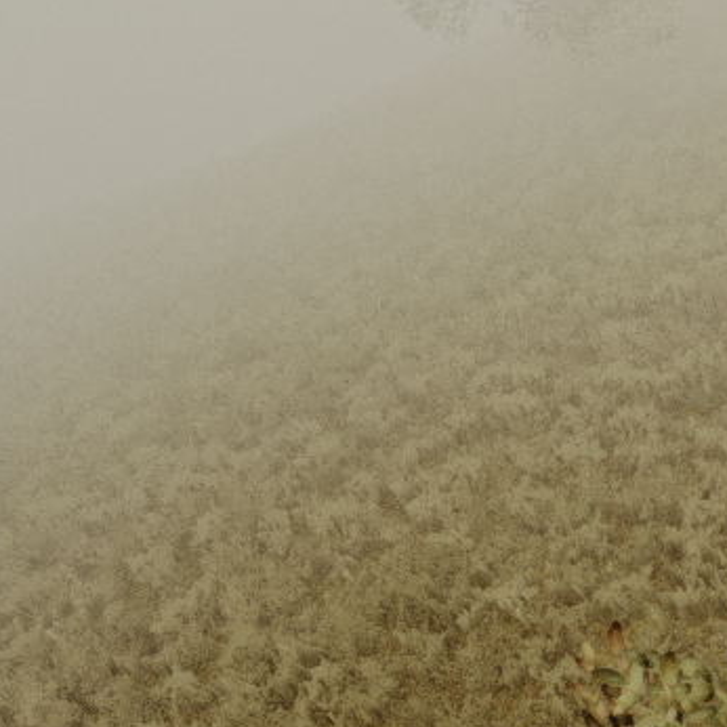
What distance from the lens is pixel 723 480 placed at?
5870mm

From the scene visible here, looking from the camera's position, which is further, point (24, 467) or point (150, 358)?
point (150, 358)

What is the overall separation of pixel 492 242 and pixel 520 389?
5.11m

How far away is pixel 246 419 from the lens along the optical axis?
38.0ft

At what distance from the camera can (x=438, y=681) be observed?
4984 mm

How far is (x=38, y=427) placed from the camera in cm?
1390

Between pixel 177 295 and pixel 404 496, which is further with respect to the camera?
pixel 177 295

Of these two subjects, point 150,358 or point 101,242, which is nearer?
point 150,358

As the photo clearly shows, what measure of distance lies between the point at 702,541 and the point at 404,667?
2.81 metres

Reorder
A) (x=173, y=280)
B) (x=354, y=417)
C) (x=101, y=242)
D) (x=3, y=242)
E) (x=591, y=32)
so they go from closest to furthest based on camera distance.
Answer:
(x=354, y=417)
(x=591, y=32)
(x=173, y=280)
(x=101, y=242)
(x=3, y=242)

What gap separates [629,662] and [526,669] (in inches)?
123

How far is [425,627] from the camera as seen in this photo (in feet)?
19.2

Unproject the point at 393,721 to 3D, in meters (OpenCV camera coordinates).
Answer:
(0.24, 2.86, 5.00)

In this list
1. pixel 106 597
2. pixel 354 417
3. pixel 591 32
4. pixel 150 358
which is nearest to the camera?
pixel 106 597

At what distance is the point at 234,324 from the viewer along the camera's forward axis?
15.4 metres

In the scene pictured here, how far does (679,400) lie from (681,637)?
3.25m

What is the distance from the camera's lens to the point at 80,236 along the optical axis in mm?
34833

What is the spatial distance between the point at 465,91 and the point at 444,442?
71.6 feet

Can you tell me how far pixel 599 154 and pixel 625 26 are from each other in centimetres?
516

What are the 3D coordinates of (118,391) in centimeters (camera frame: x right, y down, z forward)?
(-468, 64, 1348)

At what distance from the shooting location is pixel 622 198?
11899 millimetres
